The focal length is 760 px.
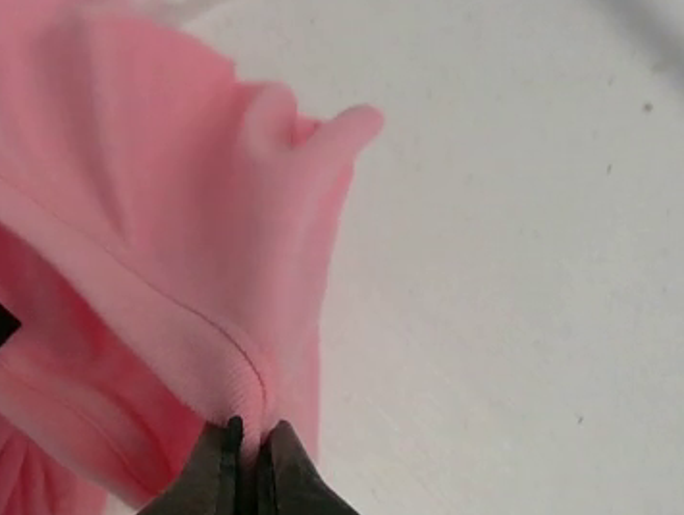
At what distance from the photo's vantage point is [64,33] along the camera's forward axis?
0.771 ft

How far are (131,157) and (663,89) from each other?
12.54 inches

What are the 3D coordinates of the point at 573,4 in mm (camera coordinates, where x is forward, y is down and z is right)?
(421, -131, 119)

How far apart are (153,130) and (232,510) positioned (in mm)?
153

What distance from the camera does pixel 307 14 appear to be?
35.8 cm

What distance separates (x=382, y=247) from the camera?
336 mm

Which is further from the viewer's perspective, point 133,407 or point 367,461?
point 367,461

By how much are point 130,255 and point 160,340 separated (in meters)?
0.036

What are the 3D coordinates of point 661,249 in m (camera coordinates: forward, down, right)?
(0.394, -0.003, 0.156)

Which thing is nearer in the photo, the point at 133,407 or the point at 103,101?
the point at 133,407

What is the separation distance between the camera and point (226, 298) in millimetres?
168

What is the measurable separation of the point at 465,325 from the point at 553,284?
53 millimetres

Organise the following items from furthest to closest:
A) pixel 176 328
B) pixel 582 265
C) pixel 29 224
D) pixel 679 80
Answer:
pixel 679 80, pixel 582 265, pixel 29 224, pixel 176 328

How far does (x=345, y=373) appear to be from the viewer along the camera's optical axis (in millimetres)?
312

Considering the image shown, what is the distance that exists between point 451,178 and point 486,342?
0.253ft

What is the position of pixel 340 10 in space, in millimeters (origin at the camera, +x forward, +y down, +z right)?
(365, -115, -2)

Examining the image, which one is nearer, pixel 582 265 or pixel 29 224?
pixel 29 224

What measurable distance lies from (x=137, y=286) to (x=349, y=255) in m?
0.166

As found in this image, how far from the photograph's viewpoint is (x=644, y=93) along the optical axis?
42.1cm

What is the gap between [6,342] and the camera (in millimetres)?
199

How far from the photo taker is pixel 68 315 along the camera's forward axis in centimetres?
20.2

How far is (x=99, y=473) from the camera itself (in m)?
0.185

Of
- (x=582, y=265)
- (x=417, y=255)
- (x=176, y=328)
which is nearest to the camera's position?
(x=176, y=328)
